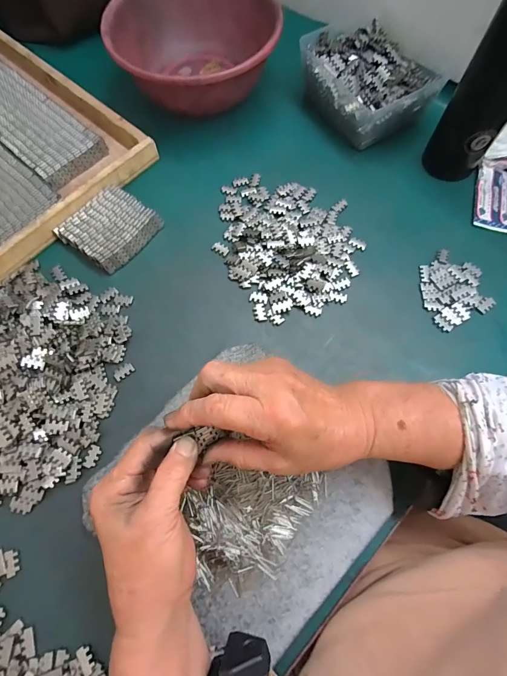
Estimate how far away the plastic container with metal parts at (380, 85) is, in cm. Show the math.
Endpoints: (315, 30), (410, 124)
True span ≈ 17.3 cm
Apparent span = sqrt((410 - 315)^2 + (124 - 30)^2) = 134 px
Focal length ≈ 360 px
Distance from the camera = focal length * true span / apparent span = 360 * 17.3 / 134 = 46.5 cm
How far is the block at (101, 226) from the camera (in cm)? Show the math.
Endpoints: (82, 254), (137, 199)
True span ≈ 9.0 cm
Apparent span = sqrt((137 - 82)^2 + (254 - 199)^2) = 78 px
Distance from the camera = focal length * true span / apparent span = 360 * 9.0 / 78 = 41.5 cm
